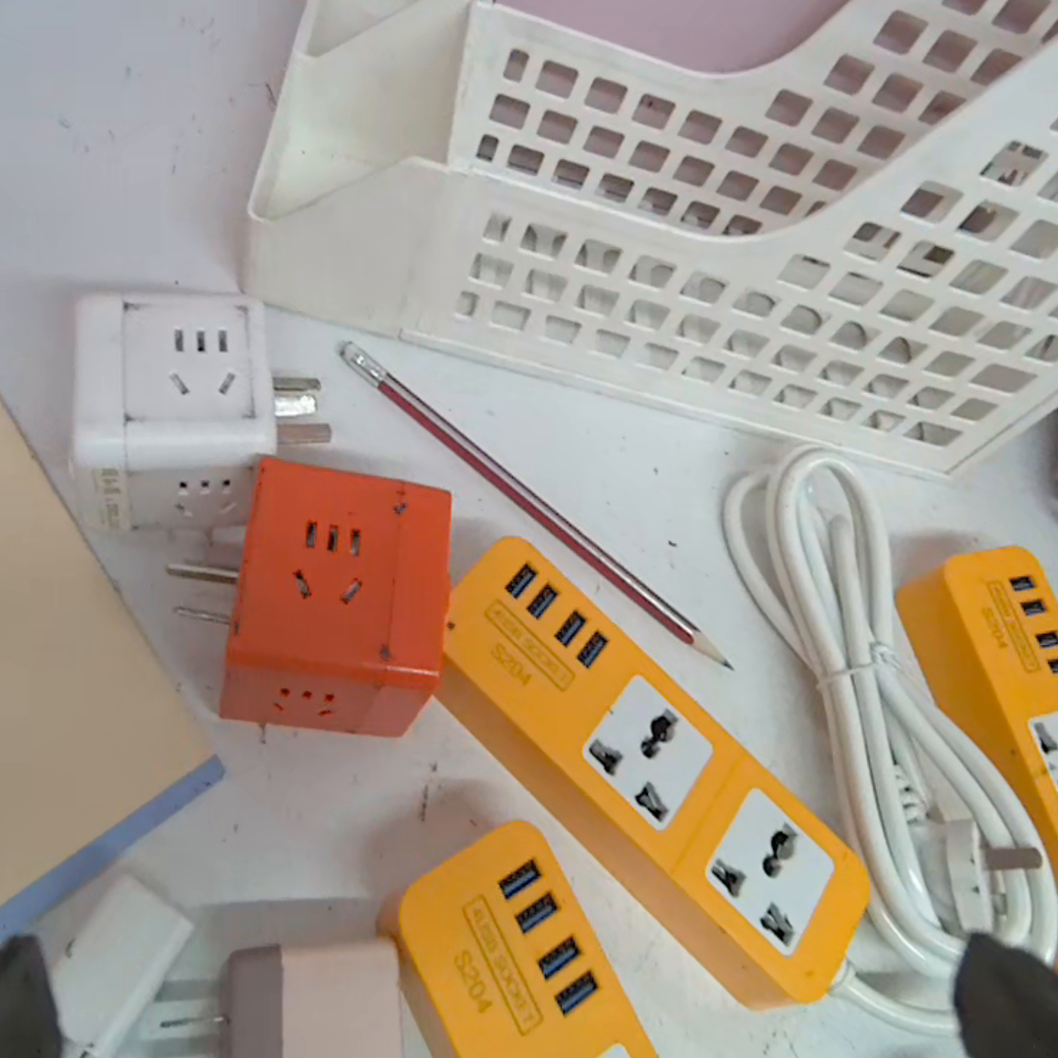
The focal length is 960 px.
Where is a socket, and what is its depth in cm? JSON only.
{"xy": [559, 693], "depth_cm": 30.4}
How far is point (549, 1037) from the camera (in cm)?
25.9
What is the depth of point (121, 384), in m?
0.283
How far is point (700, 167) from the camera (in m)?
0.404
